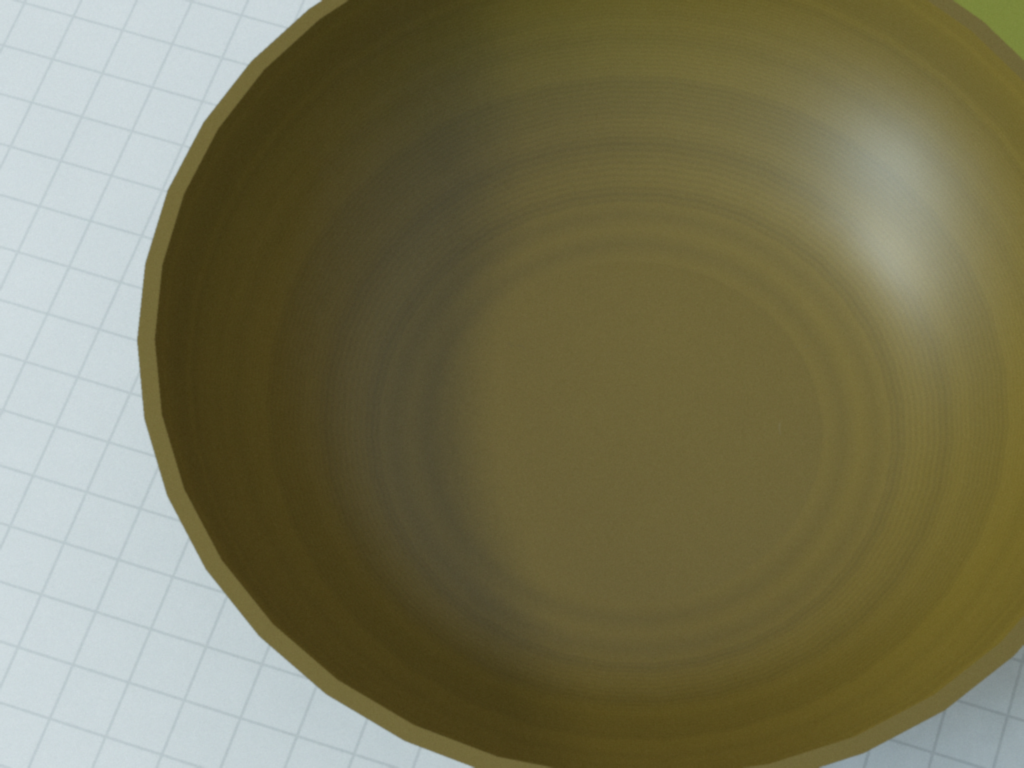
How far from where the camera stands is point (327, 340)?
0.507 metres

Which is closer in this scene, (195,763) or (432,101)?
(195,763)

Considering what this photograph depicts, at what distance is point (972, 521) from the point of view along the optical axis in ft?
1.585

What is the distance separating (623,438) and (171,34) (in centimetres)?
12.7

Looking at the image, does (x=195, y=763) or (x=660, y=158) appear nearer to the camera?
(x=195, y=763)

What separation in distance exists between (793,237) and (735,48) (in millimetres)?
37

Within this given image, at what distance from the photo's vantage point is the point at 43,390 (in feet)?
1.697

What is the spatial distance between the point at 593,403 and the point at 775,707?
0.236ft

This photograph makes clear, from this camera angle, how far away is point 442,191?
0.521 m

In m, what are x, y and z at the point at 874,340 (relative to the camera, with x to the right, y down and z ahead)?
(0.067, -0.008, 0.512)

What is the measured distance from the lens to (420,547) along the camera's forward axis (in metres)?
0.496

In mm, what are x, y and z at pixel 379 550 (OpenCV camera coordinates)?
(-23, 29, 491)

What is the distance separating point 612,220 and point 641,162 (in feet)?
0.040

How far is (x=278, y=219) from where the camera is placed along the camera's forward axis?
1.648 feet

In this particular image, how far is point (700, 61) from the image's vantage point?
1.707 ft

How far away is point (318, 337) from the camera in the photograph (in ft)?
1.658

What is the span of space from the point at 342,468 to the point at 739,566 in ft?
0.239

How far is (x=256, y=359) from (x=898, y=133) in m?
0.125

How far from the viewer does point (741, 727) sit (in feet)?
1.526

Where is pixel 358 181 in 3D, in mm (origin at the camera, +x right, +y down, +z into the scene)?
(-28, -37, 513)
